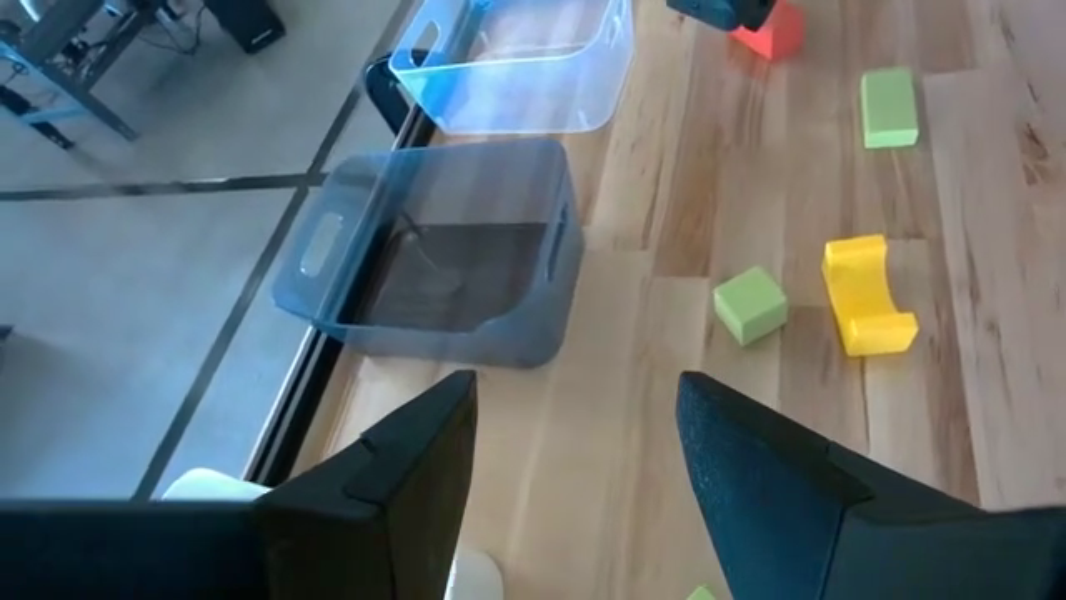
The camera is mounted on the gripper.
| the green block @ (750, 297) width, estimated | 3.7 cm |
| the yellow arch camera distance | 28.0 cm |
